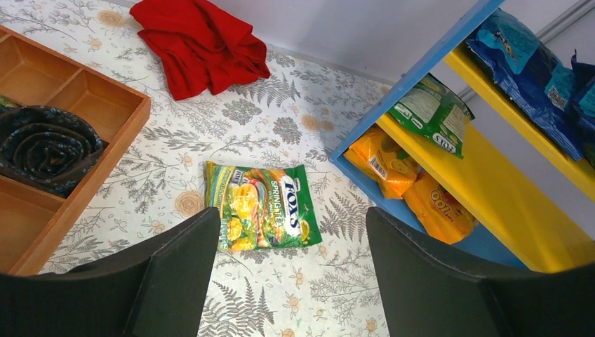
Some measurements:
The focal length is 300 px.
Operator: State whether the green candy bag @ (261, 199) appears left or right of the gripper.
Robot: left
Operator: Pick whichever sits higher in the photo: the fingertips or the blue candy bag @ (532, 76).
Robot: the blue candy bag @ (532, 76)
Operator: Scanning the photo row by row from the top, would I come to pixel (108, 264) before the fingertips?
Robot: no
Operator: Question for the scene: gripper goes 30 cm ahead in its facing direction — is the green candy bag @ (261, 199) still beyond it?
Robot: no
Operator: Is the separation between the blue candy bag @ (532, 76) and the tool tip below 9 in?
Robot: no
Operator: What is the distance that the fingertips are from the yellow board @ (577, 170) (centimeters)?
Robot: 40.4 cm
